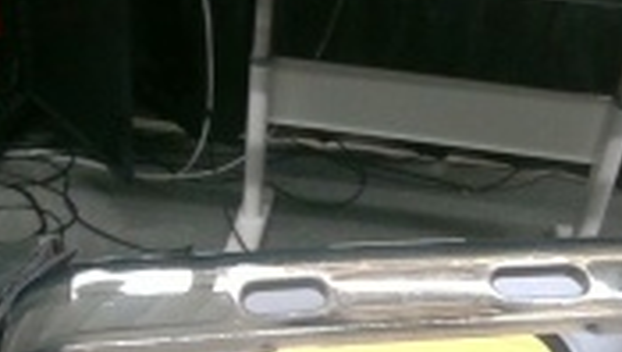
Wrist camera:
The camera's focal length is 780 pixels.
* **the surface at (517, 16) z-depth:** 1.73 m
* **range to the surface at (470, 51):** 1.77 m
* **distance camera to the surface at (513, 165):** 2.16 m
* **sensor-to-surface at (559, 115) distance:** 1.67 m
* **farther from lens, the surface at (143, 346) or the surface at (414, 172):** the surface at (414, 172)
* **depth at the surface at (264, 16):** 1.59 m
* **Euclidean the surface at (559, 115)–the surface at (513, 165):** 0.50 m
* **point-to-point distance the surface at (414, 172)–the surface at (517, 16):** 0.53 m
